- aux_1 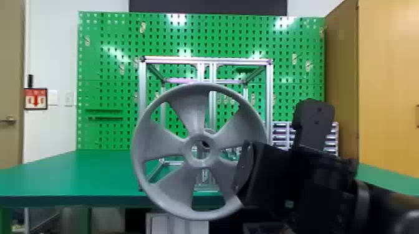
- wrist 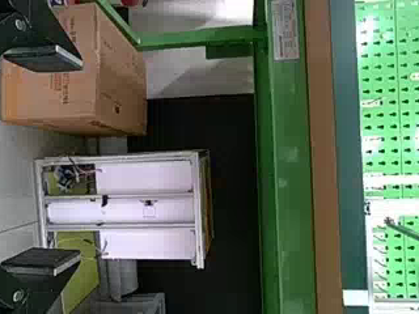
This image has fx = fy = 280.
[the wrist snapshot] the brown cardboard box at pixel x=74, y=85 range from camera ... 75.9cm
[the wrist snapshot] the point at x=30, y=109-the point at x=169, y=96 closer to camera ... The point at x=30, y=109
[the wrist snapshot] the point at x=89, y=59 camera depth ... 76.0cm
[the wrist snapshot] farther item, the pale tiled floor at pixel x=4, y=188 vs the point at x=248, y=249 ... The point at x=248, y=249
